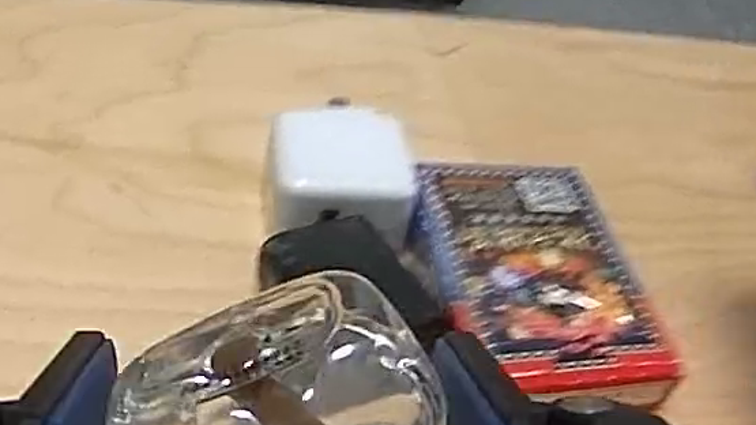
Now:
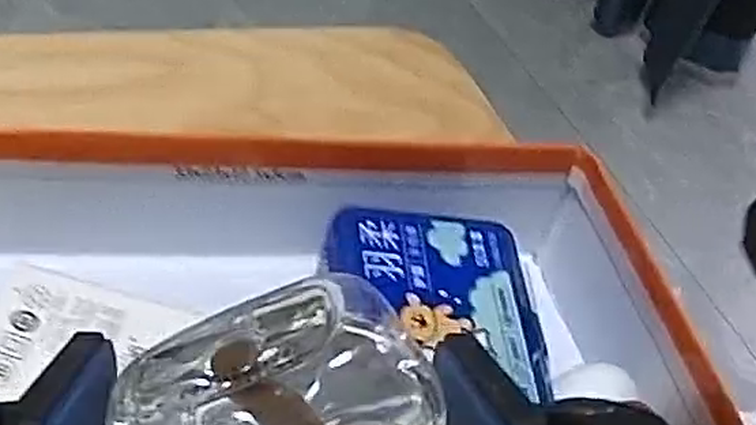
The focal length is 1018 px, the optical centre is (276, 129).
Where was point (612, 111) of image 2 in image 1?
out of view
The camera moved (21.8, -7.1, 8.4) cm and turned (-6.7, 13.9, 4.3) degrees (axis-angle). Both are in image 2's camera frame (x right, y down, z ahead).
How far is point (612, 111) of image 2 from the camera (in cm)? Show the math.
Same point in image 1: out of view, so can't triangulate
Estimated depth ~ 115.8 cm
